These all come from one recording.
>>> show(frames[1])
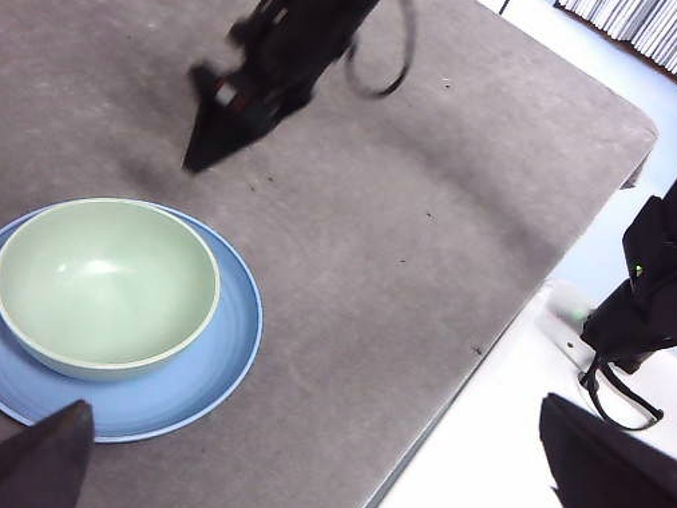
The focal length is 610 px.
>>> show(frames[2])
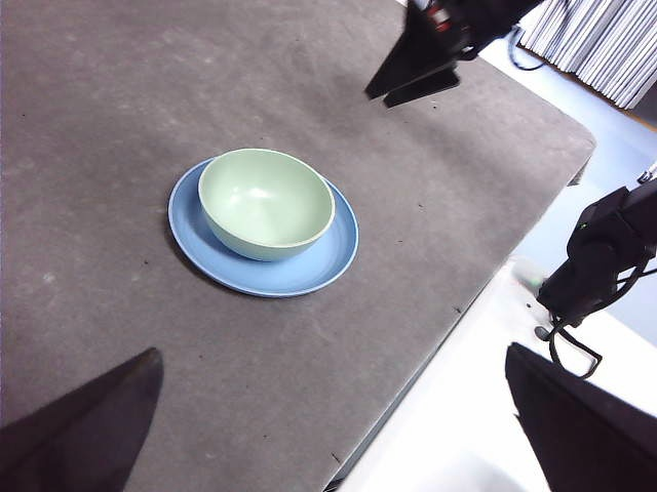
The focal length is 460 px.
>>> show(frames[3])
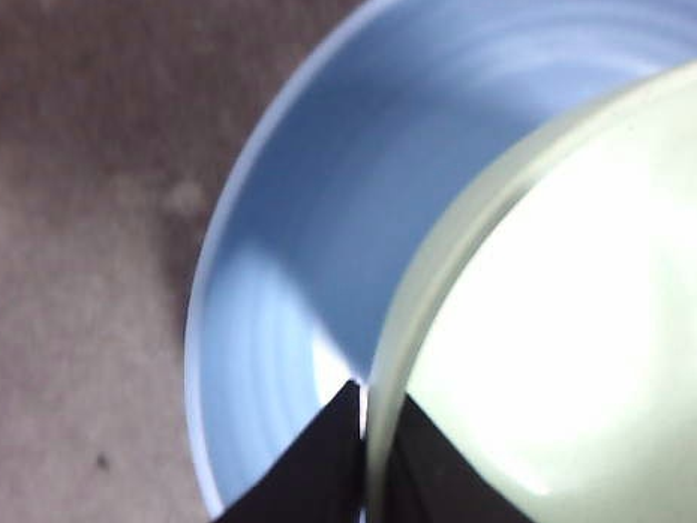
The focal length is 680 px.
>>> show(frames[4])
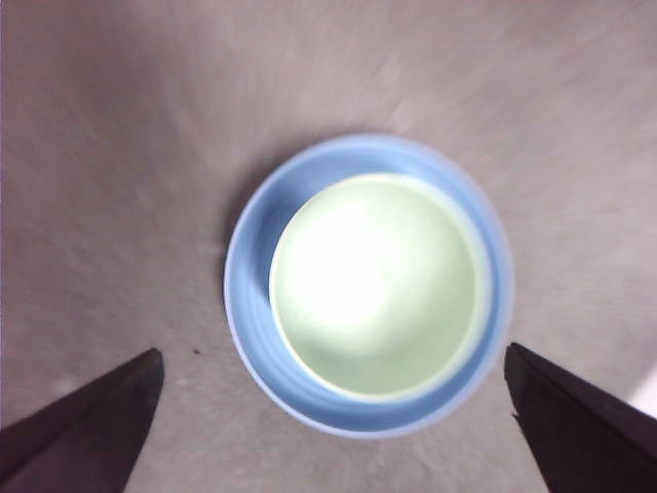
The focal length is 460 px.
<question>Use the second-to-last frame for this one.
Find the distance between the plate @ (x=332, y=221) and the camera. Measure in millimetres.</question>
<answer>Approximately 162 millimetres.</answer>
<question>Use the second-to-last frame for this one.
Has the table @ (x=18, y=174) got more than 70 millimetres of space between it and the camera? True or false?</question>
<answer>True.</answer>
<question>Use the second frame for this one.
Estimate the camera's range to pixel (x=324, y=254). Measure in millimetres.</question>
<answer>Looks like 506 millimetres.</answer>
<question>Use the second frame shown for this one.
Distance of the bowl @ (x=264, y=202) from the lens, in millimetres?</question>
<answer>Looks like 523 millimetres.</answer>
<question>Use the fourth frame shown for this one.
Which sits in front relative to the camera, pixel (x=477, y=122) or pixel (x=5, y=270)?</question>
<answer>Going with pixel (x=5, y=270).</answer>
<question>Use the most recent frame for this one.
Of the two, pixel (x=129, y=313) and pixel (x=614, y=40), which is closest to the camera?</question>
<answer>Pixel (x=129, y=313), I think.</answer>
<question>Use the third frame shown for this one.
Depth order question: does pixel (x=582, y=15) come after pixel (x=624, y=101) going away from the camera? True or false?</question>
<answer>True.</answer>
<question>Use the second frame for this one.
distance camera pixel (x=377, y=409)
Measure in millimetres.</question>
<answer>I'd say 419 millimetres.</answer>
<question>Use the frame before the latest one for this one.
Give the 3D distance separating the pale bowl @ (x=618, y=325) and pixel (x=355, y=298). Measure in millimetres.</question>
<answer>About 67 millimetres, straight-line.</answer>
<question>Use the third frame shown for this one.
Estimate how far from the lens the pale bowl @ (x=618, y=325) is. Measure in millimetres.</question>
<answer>The pale bowl @ (x=618, y=325) sits about 171 millimetres away.</answer>
